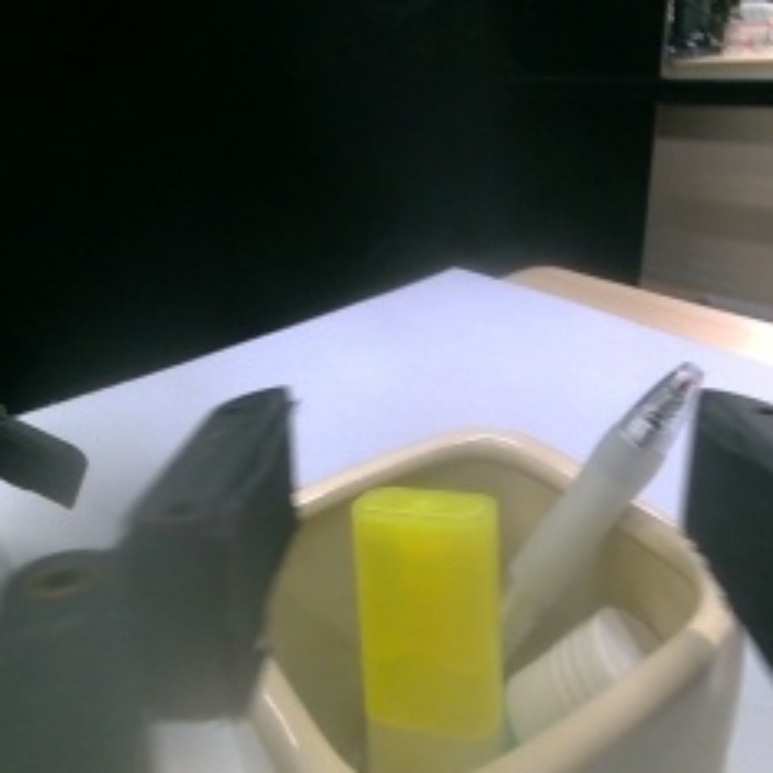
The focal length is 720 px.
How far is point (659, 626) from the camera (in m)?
0.13
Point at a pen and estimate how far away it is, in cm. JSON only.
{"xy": [623, 465], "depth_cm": 12.8}
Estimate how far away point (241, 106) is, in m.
0.73
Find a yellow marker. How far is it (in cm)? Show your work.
Location: (425, 531)
Opposite edges: (363, 638), (498, 631)
Apparent size = sqrt((498 - 363)^2 + (638 - 631)^2) = 135 px
Actual size: about 2.3 cm
Distance = focal length * actual size / apparent size = 720 * 2.3 / 135 = 12.3 cm
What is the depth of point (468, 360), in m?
0.45
